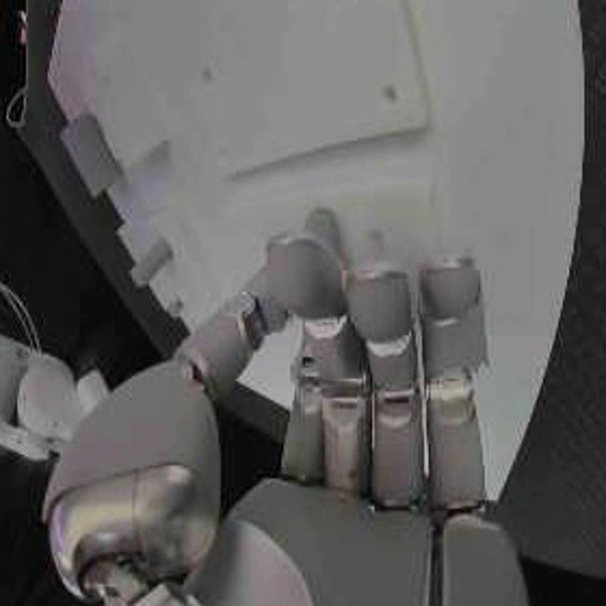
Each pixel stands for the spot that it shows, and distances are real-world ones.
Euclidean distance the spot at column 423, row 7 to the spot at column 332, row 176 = 6.6 centimetres
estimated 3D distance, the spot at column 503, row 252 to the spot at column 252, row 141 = 11.0 centimetres
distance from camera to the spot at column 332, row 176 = 12.3 centimetres
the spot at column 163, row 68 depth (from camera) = 12.7 centimetres
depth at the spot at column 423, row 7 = 6.7 centimetres
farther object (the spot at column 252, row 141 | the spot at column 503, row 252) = the spot at column 252, row 141
